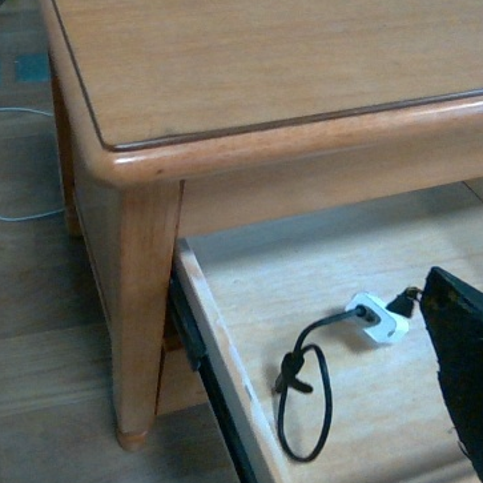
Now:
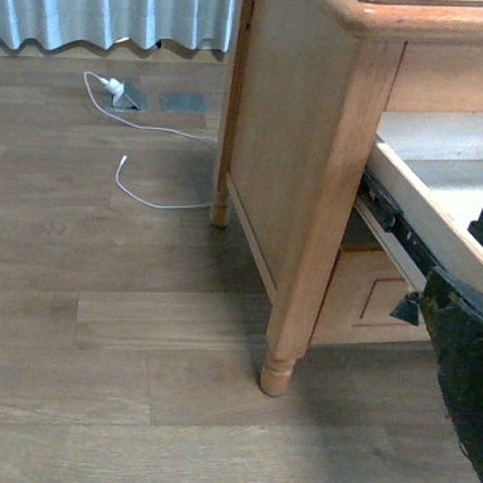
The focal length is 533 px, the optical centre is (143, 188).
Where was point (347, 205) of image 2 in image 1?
[158, 321]
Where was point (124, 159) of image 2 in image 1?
out of view
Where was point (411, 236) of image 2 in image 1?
[216, 390]
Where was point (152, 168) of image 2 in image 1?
[2, 166]
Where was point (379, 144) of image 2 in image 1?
[184, 257]
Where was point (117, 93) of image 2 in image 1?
out of view
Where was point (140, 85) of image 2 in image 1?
out of view
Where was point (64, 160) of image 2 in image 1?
out of view
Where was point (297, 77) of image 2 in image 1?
hidden
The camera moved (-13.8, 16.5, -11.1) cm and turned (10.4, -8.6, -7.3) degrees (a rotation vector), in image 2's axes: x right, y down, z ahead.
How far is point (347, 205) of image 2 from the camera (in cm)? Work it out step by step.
Same point in image 1: (158, 321)
Lens distortion: small
With the camera's turn undone = (158, 321) rotated by (-10.4, 8.6, 7.3) degrees = (218, 439)
Parallax in y = 439 - 205 = 234 px
Pixels from centre = 439 - 188 = 251 px
Depth = (focal length × move down - pixels from centre × move ahead) / parallax = (533 × 16.5 - 251 × (-11.1)) / 234 = (8794.5 - (-2786.1)) / 234 = 11580.6 / 234 = 49.5 cm
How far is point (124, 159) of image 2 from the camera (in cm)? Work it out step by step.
Same point in image 1: out of view, so can't triangulate
Depth ≈ 117.6 cm
